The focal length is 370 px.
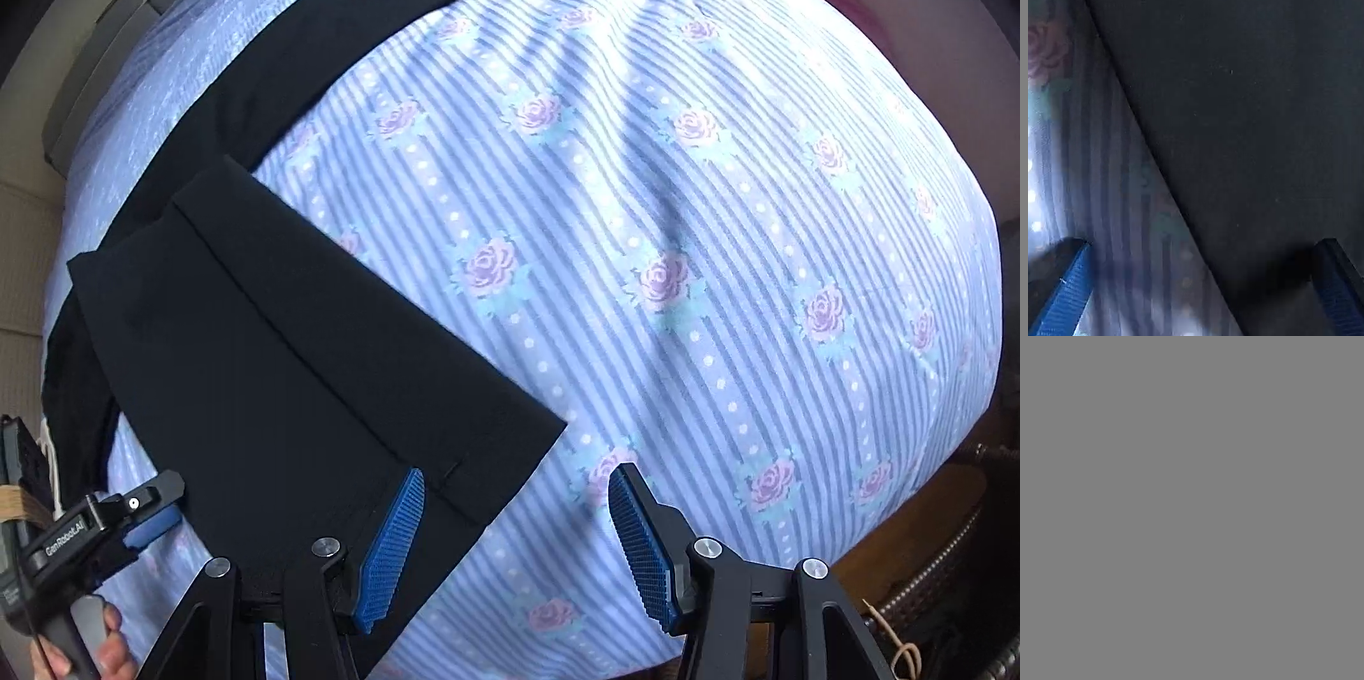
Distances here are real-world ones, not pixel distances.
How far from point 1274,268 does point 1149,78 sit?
0.219ft

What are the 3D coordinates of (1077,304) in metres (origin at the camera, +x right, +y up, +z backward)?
(-0.032, -0.037, -0.092)

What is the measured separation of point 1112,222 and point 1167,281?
0.024 m

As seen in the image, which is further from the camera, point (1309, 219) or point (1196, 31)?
point (1309, 219)

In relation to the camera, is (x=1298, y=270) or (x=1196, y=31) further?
(x=1298, y=270)

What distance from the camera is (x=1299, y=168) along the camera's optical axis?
108 millimetres

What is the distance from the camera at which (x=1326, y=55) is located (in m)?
0.109

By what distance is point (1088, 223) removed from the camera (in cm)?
10.1

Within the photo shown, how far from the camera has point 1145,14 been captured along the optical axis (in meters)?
0.081

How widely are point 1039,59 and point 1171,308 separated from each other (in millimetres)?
82

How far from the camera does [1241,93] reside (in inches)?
3.78

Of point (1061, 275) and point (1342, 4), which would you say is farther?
point (1342, 4)

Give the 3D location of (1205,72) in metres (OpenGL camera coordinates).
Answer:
(0.002, 0.024, -0.090)

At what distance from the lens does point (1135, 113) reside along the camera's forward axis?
84mm

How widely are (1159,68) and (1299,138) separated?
4.8cm

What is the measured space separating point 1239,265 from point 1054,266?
2.01 inches

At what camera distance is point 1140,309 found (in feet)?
0.353

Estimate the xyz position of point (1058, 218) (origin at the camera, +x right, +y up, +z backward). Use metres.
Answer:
(-0.038, -0.014, -0.098)

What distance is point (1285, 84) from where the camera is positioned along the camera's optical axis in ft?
0.337

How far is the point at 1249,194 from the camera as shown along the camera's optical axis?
0.331ft

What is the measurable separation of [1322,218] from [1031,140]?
9.1 cm
